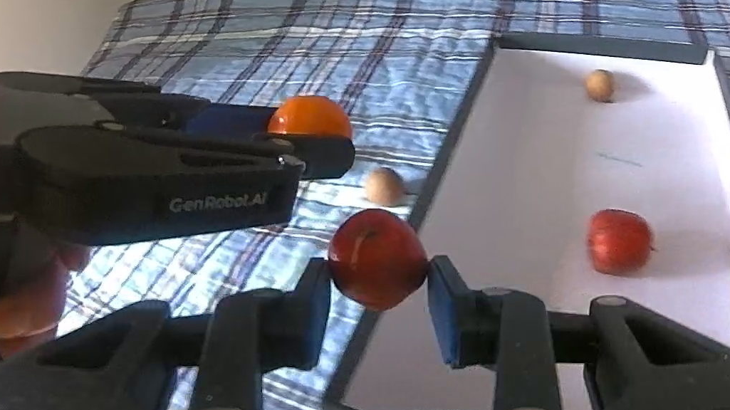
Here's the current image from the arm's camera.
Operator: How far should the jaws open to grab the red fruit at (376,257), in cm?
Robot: Approximately 2.6 centimeters.
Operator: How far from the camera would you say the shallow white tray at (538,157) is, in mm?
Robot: Approximately 329 millimeters.
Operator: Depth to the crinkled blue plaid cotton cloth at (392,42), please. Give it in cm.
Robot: Approximately 49.9 centimeters.
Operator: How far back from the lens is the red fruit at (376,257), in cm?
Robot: Approximately 13.4 centimeters.
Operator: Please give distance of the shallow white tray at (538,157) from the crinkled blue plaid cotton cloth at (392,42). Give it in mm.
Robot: Approximately 218 millimeters.
